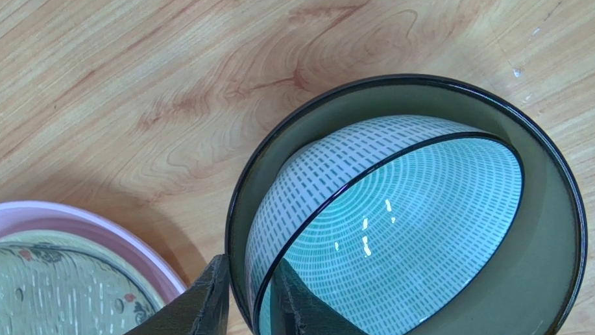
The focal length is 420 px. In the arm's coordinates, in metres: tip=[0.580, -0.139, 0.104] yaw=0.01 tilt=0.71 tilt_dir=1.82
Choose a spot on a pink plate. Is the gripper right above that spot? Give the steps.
Pink plate: pixel (2, 219)
Going straight down, the gripper lands at: (281, 220)
Gap right in the image ≈ -0.149 m
Gap up in the image ≈ -0.002 m
Image right, in the arm's axes = (cos(yaw), sin(yaw)) = (cos(0.01), sin(0.01)) = (1.000, 0.010)
Image up, in the arm's axes = (-sin(yaw), cos(yaw)) = (-0.010, 1.000)
Move = gap right × image right + gap up × image up = -0.149 × (1.000, 0.010) + (-0.002) × (-0.010, 1.000) = (-0.149, -0.003) m
New position = tip + move = (0.580, -0.139) + (-0.149, -0.003) = (0.431, -0.142) m
Length of the move = √((-0.149)² + (-0.003)²) = 0.149 m
Lined up (within 0.02 m)? 0.149 ≥ 0.02, so no
